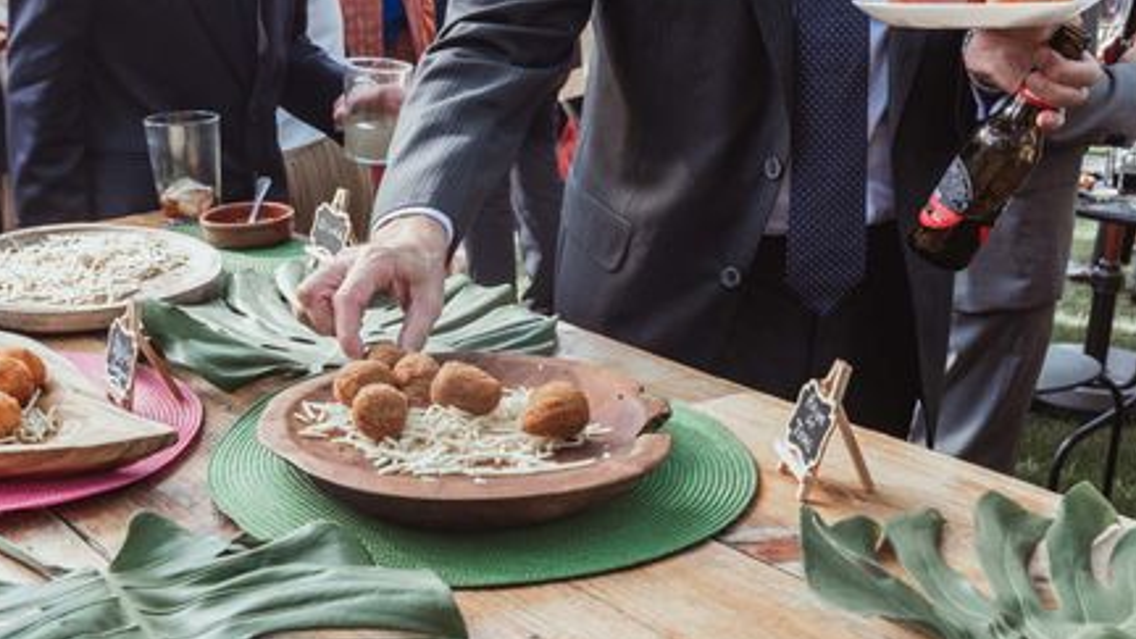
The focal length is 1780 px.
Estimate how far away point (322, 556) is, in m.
1.138
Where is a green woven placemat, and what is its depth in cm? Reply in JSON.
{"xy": [508, 556], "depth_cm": 117.9}
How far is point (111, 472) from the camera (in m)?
1.324
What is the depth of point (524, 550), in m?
1.186
